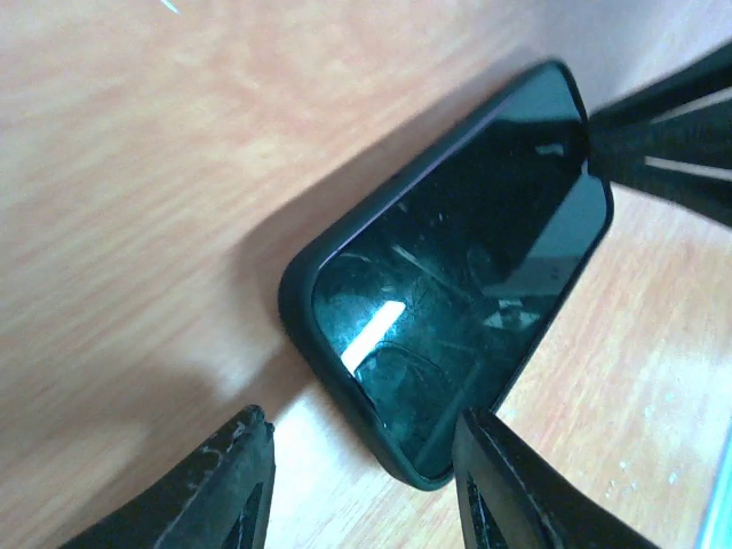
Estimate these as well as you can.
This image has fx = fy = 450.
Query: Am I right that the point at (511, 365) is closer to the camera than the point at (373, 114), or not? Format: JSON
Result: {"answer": false}
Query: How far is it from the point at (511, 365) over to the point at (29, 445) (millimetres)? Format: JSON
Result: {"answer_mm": 131}
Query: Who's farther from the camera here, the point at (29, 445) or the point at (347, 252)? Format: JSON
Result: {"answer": "point at (347, 252)"}
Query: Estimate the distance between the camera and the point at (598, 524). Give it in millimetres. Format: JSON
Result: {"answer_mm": 51}
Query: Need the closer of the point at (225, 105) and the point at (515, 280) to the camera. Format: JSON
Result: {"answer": "point at (225, 105)"}
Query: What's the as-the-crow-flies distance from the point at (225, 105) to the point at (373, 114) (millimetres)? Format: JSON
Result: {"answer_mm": 44}
